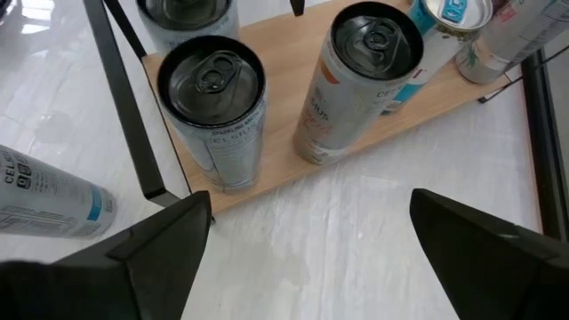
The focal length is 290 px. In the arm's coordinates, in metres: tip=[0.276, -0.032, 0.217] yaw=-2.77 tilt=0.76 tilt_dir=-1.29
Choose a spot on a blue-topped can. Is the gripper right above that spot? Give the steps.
Blue-topped can: at (449, 20)
Going straight down, the gripper lands at: (276, 256)
Error right in the picture ≈ 0.110 m
Error up in the picture ≈ 0.145 m
Picture right, in the arm's axes = (cos(yaw), sin(yaw)) = (cos(-2.77), sin(-2.77)) = (-0.932, -0.363)
Picture up, in the arm's axes = (-sin(yaw), cos(yaw)) = (0.363, -0.932)
Move = error right × picture right + error up × picture up = 0.110 × (-0.932, -0.363) + 0.145 × (0.363, -0.932) = (-0.050, -0.175) m
Goal = tip + move = (0.276, -0.032) + (-0.050, -0.175) = (0.226, -0.207) m
Distance to move = √((-0.050)² + (-0.175)²) = 0.182 m
Lined up (within 0.02 m)? 0.182 ≥ 0.02, so no
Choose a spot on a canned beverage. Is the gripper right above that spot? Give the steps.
Canned beverage: at (372, 47)
Going straight down, the gripper lands at: (276, 256)
Error right in the picture ≈ 0.041 m
Error up in the picture ≈ 0.097 m
Picture right, in the arm's axes = (cos(yaw), sin(yaw)) = (cos(-2.77), sin(-2.77)) = (-0.932, -0.363)
Picture up, in the arm's axes = (-sin(yaw), cos(yaw)) = (0.363, -0.932)
Move = error right × picture right + error up × picture up = 0.041 × (-0.932, -0.363) + 0.097 × (0.363, -0.932) = (-0.003, -0.105) m
Goal = tip + move = (0.276, -0.032) + (-0.003, -0.105) = (0.273, -0.137) m
Distance to move = √((-0.003)² + (-0.105)²) = 0.105 m
Lined up (within 0.02 m)? 0.105 ≥ 0.02, so no
